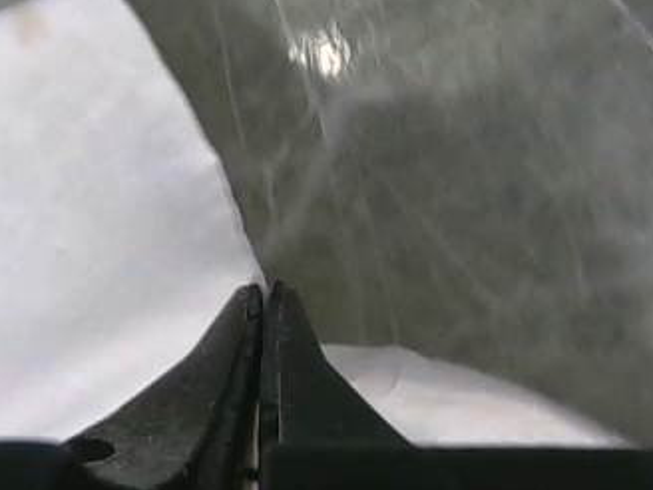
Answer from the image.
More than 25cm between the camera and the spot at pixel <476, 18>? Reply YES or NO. NO
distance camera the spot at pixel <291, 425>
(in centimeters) 8.3cm
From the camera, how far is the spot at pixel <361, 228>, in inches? 8.9in
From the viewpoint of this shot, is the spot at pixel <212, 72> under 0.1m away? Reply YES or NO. NO
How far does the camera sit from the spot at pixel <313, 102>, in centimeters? 21.5cm
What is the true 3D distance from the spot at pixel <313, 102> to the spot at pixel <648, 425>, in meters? 0.131m
